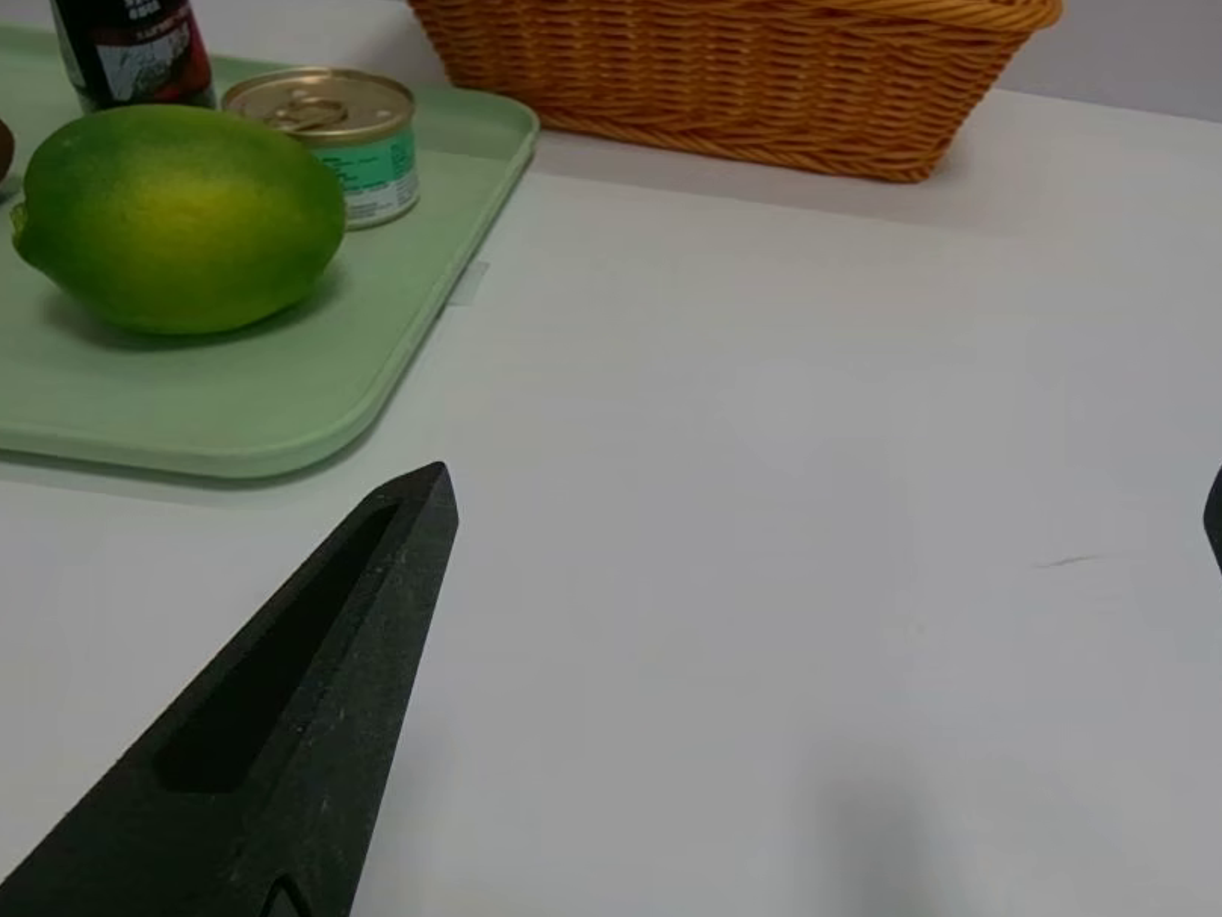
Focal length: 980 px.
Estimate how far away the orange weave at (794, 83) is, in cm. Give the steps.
Real size ≈ 23.9 cm
Edge pixels: (454, 83), (992, 83)
Size in the image = 992 - 454 = 538 px
Depth = focal length · real size / size in the image = 980 · 23.9 / 538 = 43.5 cm
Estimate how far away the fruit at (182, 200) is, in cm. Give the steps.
Real size ≈ 6.3 cm
Edge pixels: (155, 331), (202, 109)
Size in the image = √((202 - 155)² + (331 - 109)²) = 227 px
Depth = focal length · real size / size in the image = 980 · 6.3 / 227 = 27.2 cm
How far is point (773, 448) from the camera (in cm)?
29.3
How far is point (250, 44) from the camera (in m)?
0.475
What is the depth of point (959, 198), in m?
0.447
